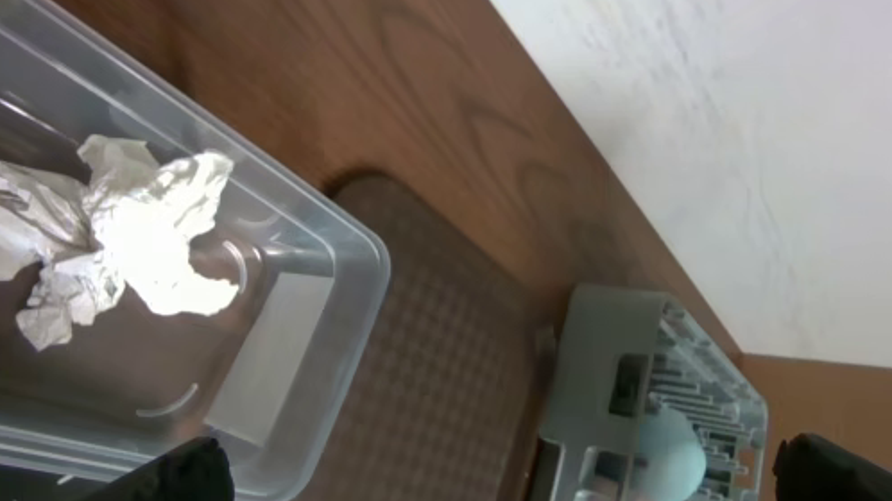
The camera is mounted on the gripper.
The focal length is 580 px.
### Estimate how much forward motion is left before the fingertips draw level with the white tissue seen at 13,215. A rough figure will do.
Looks like 14 centimetres.

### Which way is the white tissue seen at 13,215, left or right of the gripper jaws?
Left, no doubt.

